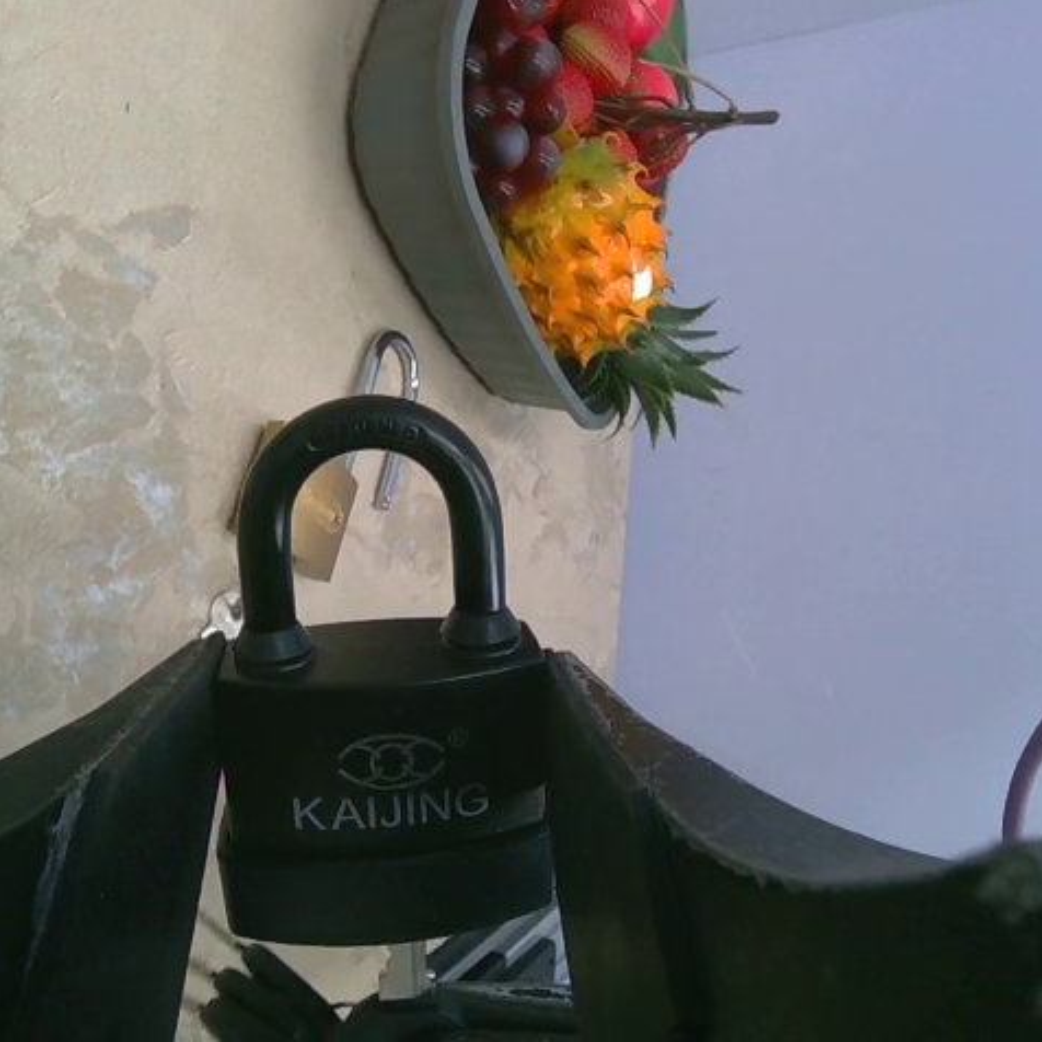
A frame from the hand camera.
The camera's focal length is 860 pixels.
Operator: The fruit tray near (408, 90) is fixed. To meet it, should the black padlock go farther from the camera or closer to the camera? Select one of those two.
1. closer
2. farther
Robot: 2
Operator: Is the black padlock narrow enough to fit between fingers that open to 1 inch?
1. No
2. Yes
Robot: 1
Operator: Considering only the vertical axis of the image, is the fruit tray near (408, 90) down or up from the black padlock?
1. up
2. down
Robot: 1
